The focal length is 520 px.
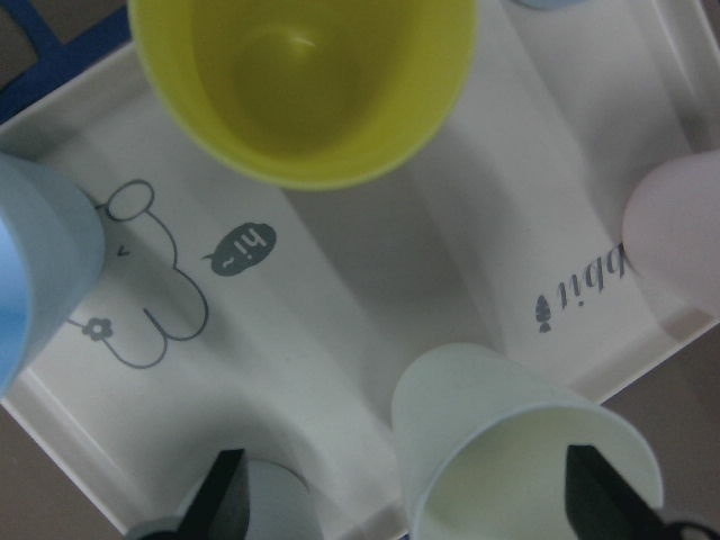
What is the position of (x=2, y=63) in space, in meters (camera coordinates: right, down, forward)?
(-0.125, -0.073, 0.180)

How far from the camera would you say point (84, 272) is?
6.37 inches

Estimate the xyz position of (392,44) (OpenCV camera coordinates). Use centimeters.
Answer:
(0.9, -6.9, 15.7)

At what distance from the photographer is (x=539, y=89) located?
0.691 ft

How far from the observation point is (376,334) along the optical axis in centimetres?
22.0

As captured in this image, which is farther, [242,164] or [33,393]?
[33,393]

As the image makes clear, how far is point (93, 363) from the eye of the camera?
204 millimetres

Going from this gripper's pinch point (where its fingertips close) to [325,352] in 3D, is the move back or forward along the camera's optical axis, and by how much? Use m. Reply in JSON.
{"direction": "forward", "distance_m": 0.058}

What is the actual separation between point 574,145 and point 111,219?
18.6 centimetres

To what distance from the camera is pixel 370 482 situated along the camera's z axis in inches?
9.17

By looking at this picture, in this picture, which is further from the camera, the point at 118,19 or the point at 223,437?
the point at 223,437

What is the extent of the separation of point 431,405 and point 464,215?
0.265ft

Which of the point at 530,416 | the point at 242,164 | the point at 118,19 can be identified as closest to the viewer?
the point at 242,164

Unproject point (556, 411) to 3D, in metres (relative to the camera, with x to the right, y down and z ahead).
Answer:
(0.072, 0.052, 0.195)

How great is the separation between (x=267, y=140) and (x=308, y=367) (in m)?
0.093

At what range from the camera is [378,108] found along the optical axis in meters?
0.168

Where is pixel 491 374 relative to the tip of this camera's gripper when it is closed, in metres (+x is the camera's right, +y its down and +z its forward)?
(0.032, -0.022, 0.021)

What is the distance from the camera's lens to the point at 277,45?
18.8cm

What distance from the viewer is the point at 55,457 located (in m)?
0.201

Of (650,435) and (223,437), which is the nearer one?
(223,437)

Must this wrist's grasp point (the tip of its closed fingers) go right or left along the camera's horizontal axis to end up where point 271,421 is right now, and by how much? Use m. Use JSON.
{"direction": "left", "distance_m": 0.051}

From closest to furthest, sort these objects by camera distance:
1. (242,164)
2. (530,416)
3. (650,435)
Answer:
(242,164) → (530,416) → (650,435)

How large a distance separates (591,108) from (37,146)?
21.3 centimetres

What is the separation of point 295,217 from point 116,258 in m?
0.069

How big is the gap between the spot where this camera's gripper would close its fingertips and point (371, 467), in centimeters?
7.8

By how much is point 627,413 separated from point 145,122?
246 millimetres

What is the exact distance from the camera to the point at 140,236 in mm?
197
